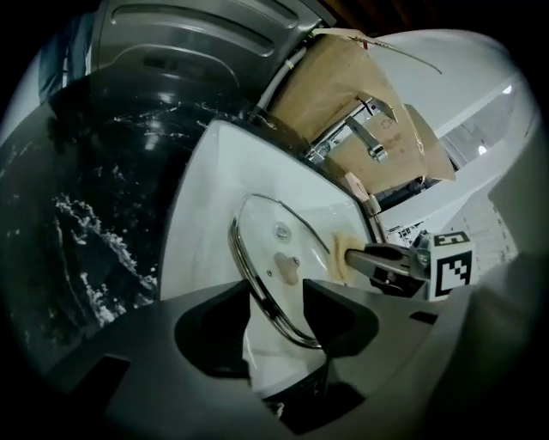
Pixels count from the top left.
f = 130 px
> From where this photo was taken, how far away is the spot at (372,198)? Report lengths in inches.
Approx. 19.6 in
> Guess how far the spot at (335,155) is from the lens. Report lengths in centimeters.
Approx. 34.8 cm
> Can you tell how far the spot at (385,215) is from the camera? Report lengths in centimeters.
Approx. 119.7 cm
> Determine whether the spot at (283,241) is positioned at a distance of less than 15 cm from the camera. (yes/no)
No
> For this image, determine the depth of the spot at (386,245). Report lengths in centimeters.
Approx. 19.3 cm
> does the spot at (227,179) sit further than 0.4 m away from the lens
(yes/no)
No
